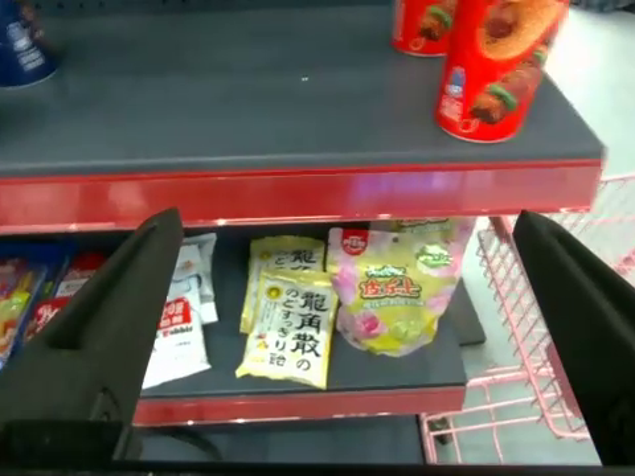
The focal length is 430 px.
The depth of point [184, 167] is 30.9cm.
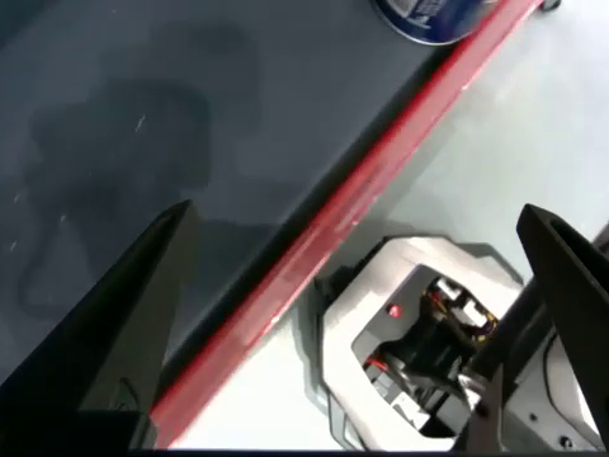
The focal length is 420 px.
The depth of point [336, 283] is 100.4cm.
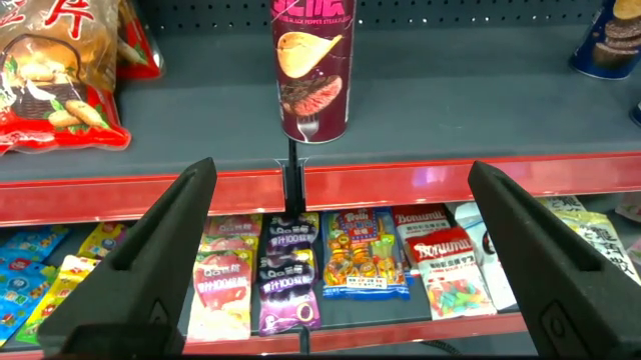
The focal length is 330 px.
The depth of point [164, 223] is 8.9cm.
